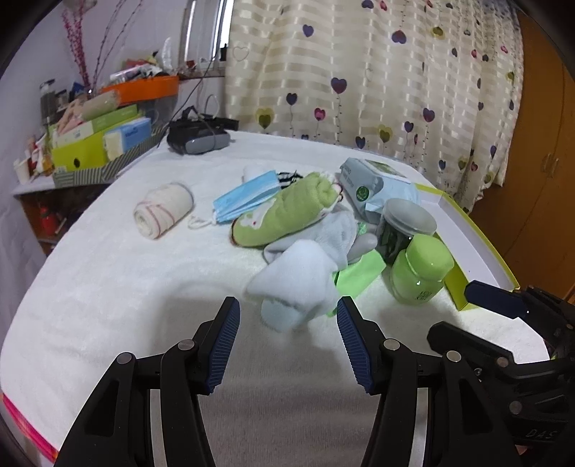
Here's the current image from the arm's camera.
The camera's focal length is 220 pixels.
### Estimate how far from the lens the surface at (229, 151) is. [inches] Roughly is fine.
18

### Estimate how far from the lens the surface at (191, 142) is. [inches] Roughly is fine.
16

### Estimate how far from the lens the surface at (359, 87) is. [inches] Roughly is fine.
23

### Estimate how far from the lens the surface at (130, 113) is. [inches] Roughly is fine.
17

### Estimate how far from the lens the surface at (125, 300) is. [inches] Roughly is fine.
6

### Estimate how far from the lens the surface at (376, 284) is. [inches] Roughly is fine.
9

